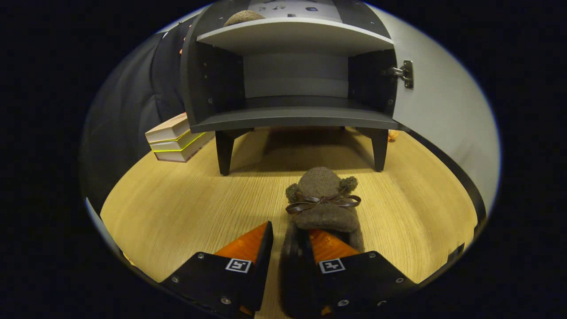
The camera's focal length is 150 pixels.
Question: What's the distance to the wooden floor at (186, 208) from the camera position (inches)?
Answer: 7.2 in

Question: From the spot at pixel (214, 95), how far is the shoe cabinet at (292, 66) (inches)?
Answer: 10.0 in

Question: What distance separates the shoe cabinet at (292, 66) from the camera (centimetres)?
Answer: 31.8 cm

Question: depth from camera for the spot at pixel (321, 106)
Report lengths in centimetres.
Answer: 21.8 cm

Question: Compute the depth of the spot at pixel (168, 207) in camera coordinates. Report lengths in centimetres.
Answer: 17.8 cm

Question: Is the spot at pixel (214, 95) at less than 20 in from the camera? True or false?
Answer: true

